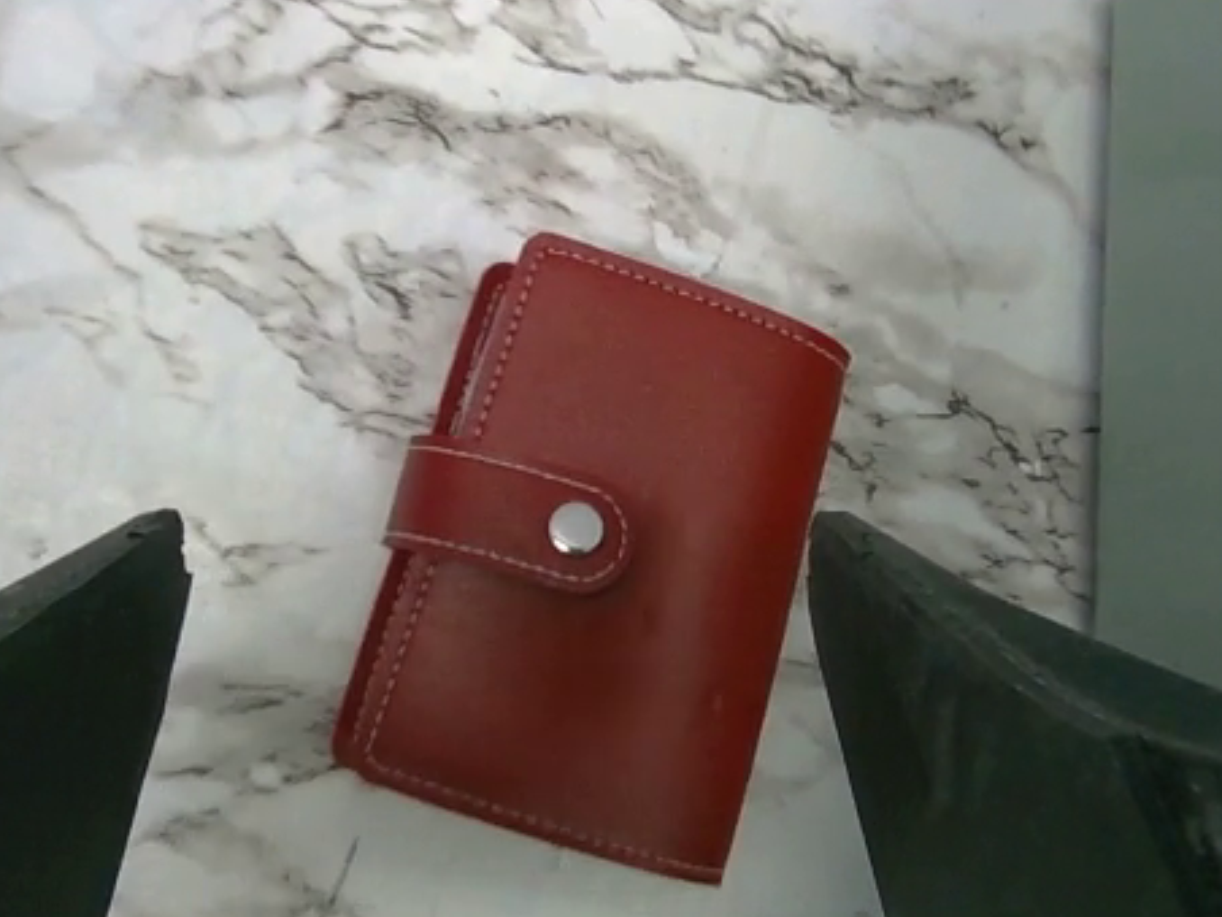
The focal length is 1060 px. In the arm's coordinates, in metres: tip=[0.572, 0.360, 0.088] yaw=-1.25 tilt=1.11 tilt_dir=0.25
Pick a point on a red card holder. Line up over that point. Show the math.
Red card holder: pixel (566, 664)
Spot straight below the gripper: (472, 563)
Error right in the image ≈ 0.017 m
Error up in the image ≈ -0.018 m
Image right, in the arm's axes = (cos(yaw), sin(yaw)) = (cos(-1.25), sin(-1.25)) = (0.315, -0.949)
Image up, in the arm's axes = (-sin(yaw), cos(yaw)) = (0.949, 0.315)
Move = error right × image right + error up × image up = 0.017 × (0.315, -0.949) + (-0.018) × (0.949, 0.315) = (-0.012, -0.022) m
New position = tip + move = (0.572, 0.360) + (-0.012, -0.022) = (0.560, 0.338) m
Distance to move = √((-0.012)² + (-0.022)²) = 0.025 m
Lined up to begin with (within 0.02 m)? 0.025 ≥ 0.02, so no
